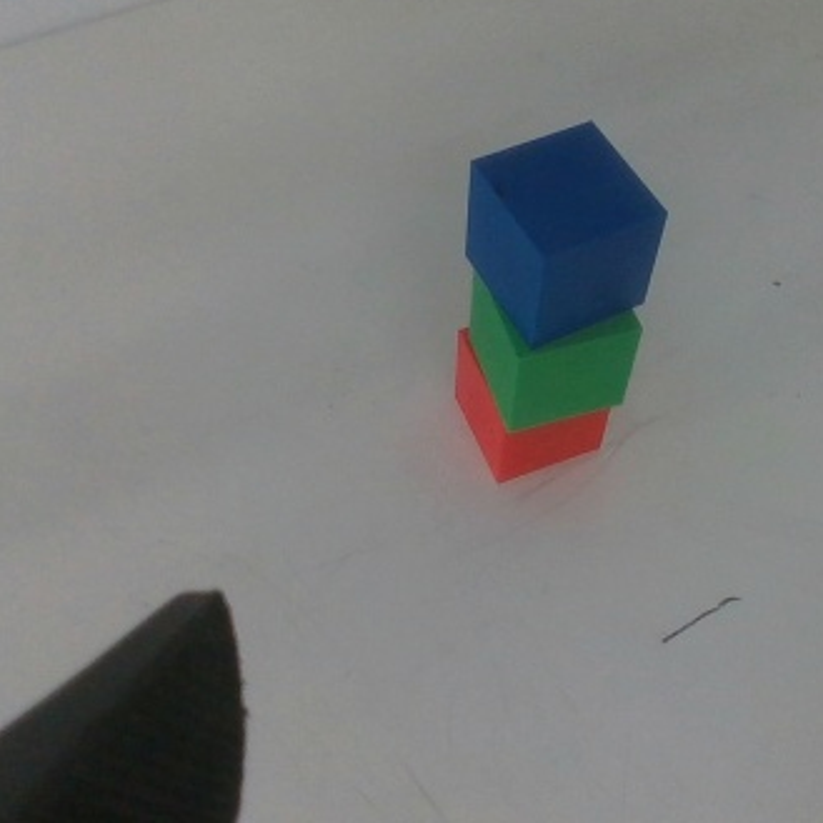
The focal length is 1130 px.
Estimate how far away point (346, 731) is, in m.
0.426
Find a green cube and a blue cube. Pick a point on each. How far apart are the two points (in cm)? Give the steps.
Green cube: pixel (559, 381), depth ≈ 43.3 cm
Blue cube: pixel (564, 211), depth ≈ 38.4 cm
Offset across the image ≈ 5.8 cm
Depth offset = 43.3 - 38.4 = 4.9 cm
Straight-line distance = √(offset across the image² + depth offset²) = √(5.8² + 4.9²) = 7.6 cm
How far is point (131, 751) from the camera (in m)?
0.091
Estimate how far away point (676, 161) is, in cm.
64.8
